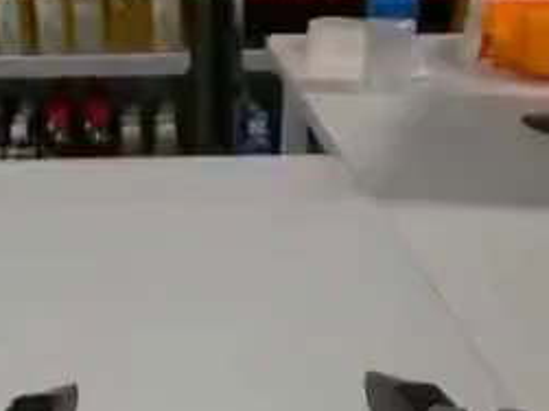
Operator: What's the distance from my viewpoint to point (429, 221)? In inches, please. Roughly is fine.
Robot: Depth: 23 in.
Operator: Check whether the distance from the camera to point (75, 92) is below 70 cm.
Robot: no
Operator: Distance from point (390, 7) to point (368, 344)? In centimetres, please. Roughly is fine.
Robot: Looks like 58 cm.
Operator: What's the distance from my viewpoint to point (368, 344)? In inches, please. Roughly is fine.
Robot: Maybe 17 in.
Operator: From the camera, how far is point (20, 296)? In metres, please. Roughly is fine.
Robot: About 0.45 m from the camera.
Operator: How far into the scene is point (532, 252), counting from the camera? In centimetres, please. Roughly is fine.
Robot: Approximately 55 cm.
